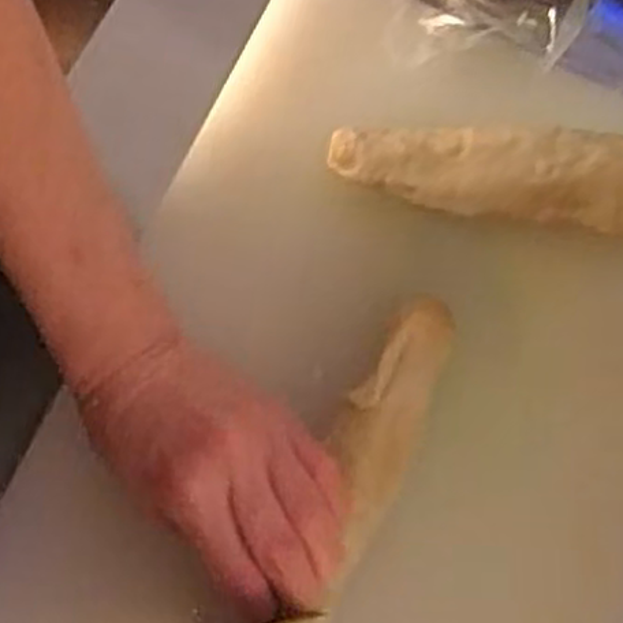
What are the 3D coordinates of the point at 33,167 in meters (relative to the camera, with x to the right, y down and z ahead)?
(-0.102, -0.053, 0.360)

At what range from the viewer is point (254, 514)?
1.230 feet

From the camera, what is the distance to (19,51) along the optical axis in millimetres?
340

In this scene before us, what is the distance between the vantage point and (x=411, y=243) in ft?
1.53

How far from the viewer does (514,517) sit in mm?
454

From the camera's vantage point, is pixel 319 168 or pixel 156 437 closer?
pixel 156 437

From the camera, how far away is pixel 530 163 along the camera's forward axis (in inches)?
17.20

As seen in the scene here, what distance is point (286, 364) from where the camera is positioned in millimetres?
459

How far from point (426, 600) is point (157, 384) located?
155mm

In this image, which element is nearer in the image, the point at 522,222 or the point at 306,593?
the point at 306,593

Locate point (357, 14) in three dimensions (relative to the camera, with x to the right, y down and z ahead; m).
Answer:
(0.022, -0.143, 0.472)

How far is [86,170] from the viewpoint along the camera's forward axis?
37.9 cm

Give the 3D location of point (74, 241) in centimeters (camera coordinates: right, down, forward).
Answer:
(-9.2, -2.7, 38.0)

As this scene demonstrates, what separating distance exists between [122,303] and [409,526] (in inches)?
6.43

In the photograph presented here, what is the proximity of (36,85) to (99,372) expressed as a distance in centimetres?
11.8

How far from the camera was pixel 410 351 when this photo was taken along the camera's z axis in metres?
0.42

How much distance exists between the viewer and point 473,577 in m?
0.45

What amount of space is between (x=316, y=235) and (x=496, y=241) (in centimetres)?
8.5

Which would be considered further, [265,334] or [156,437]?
[265,334]

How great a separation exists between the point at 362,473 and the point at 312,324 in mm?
81

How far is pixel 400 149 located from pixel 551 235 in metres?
0.08
